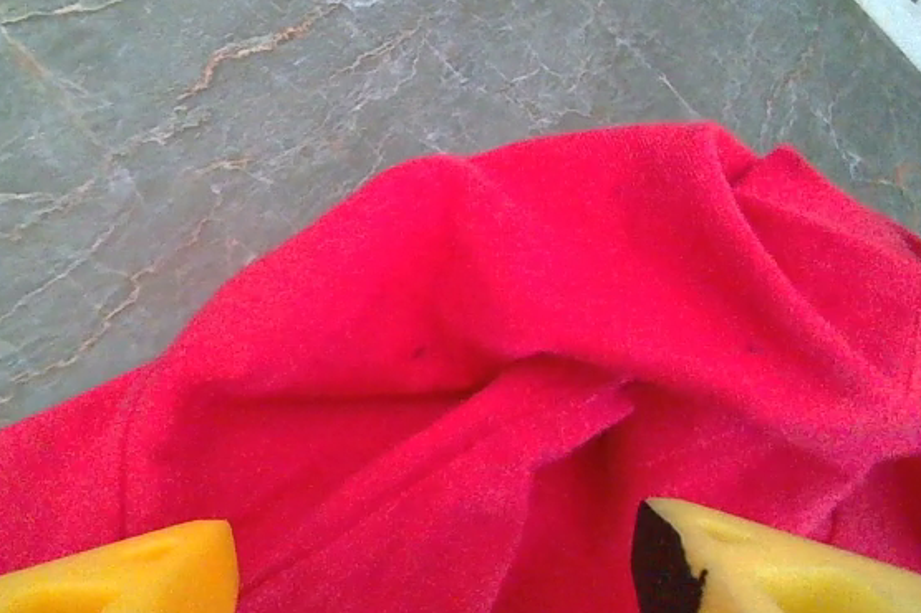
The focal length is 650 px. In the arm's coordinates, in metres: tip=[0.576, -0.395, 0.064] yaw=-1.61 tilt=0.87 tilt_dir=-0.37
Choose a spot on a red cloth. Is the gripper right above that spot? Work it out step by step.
Red cloth: pixel (429, 406)
Spot straight below the gripper: (388, 535)
Offset right in the image ~ 0.010 m
Offset up in the image ~ 0.024 m
Image right, in the arm's axes = (cos(yaw), sin(yaw)) = (cos(-1.61), sin(-1.61)) = (-0.039, -0.999)
Image up, in the arm's axes = (-sin(yaw), cos(yaw)) = (0.999, -0.039)
Move = offset right * image right + offset up * image up = 0.010 * (-0.039, -0.999) + 0.024 * (0.999, -0.039) = (0.024, -0.011) m
New position = tip + move = (0.576, -0.395) + (0.024, -0.011) = (0.600, -0.406) m
Length of the move = sqrt(0.024**2 + (-0.011)**2) = 0.026 m
Lined up (within 0.02 m)? 0.026 >= 0.02, so no
